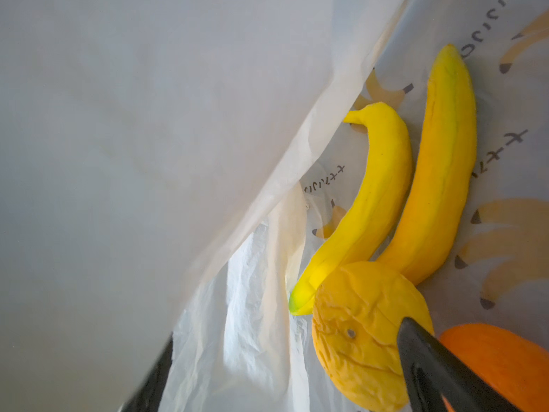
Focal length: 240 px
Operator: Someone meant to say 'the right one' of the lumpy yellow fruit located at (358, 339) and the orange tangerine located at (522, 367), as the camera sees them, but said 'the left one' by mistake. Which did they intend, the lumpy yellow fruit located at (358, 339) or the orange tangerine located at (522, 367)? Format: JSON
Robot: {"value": "the orange tangerine"}
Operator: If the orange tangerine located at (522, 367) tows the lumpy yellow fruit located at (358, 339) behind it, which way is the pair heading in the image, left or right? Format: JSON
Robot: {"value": "right"}
